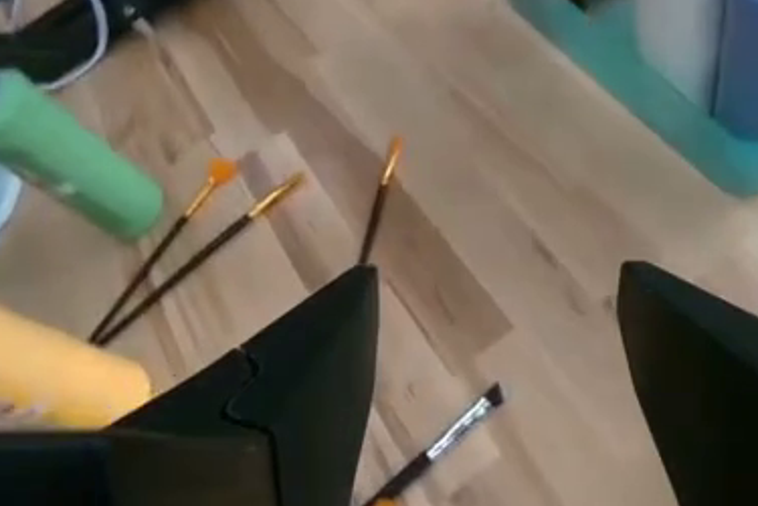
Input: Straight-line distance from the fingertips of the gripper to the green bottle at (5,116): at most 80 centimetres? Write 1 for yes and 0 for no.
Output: 1
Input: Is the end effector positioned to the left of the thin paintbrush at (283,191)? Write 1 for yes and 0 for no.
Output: 0
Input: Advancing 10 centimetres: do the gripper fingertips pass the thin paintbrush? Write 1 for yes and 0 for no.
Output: 0
